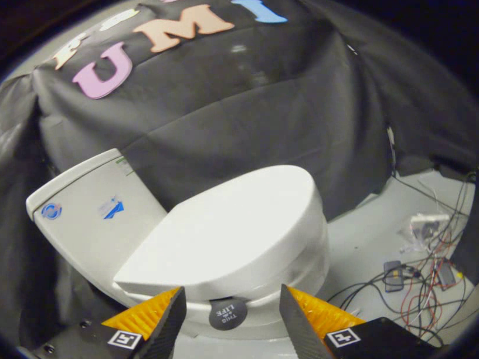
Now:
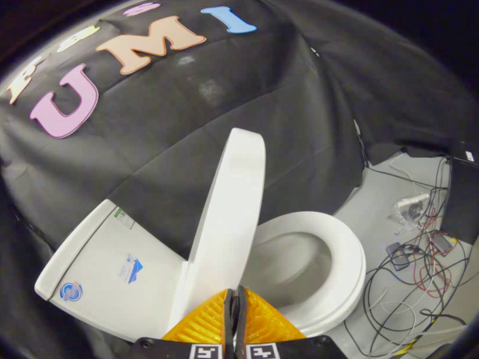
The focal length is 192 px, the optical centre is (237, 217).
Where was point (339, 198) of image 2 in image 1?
[351, 200]
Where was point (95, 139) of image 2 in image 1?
[124, 102]
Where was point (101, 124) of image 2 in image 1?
[131, 90]
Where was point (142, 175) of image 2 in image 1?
[156, 136]
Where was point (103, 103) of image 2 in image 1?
[135, 74]
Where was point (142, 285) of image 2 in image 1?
[116, 225]
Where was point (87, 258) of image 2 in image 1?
[76, 189]
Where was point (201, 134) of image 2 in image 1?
[217, 106]
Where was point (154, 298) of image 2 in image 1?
[119, 238]
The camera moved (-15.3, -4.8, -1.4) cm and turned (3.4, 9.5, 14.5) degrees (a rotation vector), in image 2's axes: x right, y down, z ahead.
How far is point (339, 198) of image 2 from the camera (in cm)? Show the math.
Match in image 1: (351, 200)
Lens distortion: too large to triangulate
Estimated depth ≈ 85.8 cm
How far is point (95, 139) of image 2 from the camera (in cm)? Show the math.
Match in image 1: (124, 102)
Lens distortion: too large to triangulate
Estimated depth ≈ 47.3 cm
